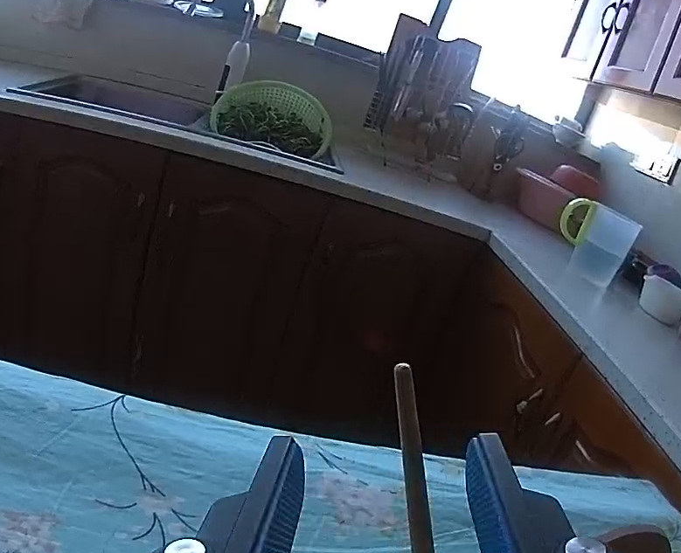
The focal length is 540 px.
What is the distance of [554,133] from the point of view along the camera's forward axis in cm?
176.4

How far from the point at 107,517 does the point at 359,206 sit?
3.041ft

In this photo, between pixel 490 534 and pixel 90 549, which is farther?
pixel 90 549

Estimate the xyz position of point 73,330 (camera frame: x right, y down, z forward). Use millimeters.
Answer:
(-626, 119, 1196)

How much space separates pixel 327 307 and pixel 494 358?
1.272 ft

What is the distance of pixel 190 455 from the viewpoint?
376 mm

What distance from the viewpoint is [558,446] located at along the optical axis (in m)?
0.84

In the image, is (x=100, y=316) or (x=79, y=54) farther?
(x=79, y=54)

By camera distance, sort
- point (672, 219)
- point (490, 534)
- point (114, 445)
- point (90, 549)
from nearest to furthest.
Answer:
point (490, 534), point (90, 549), point (114, 445), point (672, 219)

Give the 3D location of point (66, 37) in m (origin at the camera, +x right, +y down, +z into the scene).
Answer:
(-0.870, -0.757, 1.486)

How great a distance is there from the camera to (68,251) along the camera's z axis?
112.1 cm

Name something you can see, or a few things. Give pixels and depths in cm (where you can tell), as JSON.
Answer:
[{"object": "dish rack", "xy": [431, 109], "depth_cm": 163.2}, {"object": "jug", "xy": [601, 245], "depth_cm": 120.0}, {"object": "grey counter", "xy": [597, 310], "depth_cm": 96.8}, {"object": "wooden stick handle", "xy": [418, 528]}, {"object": "green colander", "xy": [274, 122], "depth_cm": 137.7}]

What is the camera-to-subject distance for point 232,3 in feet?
5.23

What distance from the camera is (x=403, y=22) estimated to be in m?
1.59

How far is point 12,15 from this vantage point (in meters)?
1.42

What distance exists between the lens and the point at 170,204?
110.5 centimetres

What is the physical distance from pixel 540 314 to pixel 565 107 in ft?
4.10

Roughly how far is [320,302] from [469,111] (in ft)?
2.65
